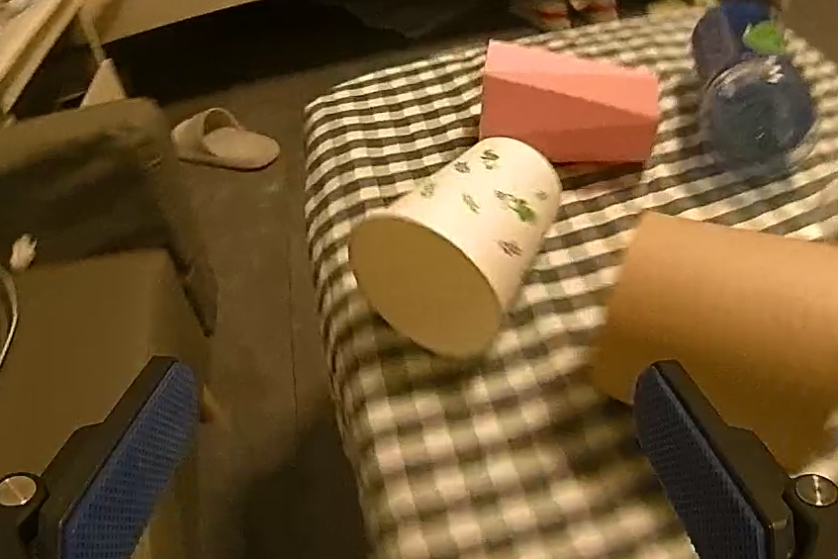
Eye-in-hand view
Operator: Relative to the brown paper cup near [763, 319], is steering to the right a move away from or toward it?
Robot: toward
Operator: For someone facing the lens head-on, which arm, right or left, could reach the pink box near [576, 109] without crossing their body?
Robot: left
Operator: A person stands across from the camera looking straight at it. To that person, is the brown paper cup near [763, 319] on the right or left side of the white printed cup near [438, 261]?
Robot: left
